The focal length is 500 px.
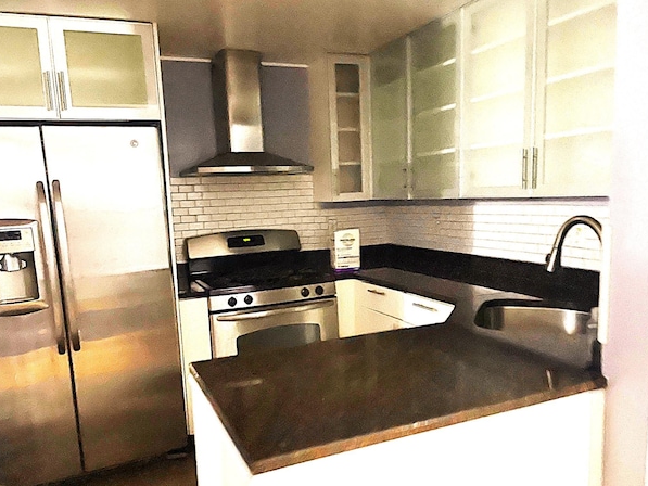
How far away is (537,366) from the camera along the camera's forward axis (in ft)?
4.33

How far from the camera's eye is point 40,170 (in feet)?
7.78

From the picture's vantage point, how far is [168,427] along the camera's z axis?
277cm

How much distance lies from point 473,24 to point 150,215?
6.30 feet

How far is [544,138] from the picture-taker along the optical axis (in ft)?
7.13

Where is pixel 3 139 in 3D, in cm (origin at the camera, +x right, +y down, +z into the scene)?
(-147, -48, 231)

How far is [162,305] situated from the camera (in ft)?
8.75

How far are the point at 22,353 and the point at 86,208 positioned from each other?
2.49ft

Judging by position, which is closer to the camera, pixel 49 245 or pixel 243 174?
pixel 49 245

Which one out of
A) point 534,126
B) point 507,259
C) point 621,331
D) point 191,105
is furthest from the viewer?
point 191,105

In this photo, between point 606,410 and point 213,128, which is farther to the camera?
point 213,128

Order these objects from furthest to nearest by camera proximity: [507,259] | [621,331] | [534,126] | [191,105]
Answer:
[191,105] → [507,259] → [534,126] → [621,331]

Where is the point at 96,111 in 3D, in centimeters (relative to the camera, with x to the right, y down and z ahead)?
(-113, -66, 249)

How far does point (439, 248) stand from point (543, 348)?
77.4 inches

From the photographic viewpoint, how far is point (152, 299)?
2.64m

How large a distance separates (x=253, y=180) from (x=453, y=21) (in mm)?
1652

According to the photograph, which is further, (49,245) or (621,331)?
(49,245)

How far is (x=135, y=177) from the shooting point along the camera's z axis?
8.33ft

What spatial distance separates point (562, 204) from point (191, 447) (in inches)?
95.7

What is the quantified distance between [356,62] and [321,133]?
1.77 feet

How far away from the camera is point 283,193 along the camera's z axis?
362 centimetres

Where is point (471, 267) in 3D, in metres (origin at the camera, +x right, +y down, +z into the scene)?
(0.91, 0.15, 3.05)

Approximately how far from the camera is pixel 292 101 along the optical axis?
11.9 ft
